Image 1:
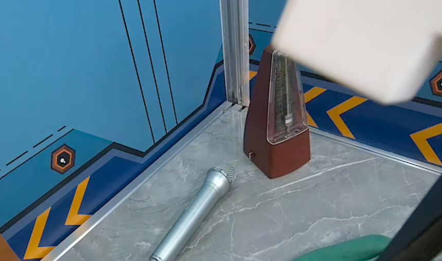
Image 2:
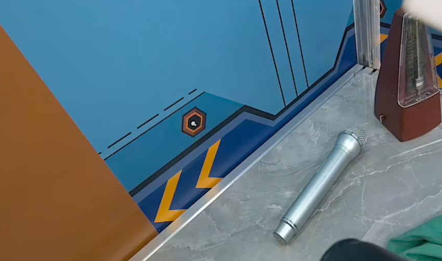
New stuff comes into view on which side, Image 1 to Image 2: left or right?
left
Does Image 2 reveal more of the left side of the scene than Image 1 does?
yes
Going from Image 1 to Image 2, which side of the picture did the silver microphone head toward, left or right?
right
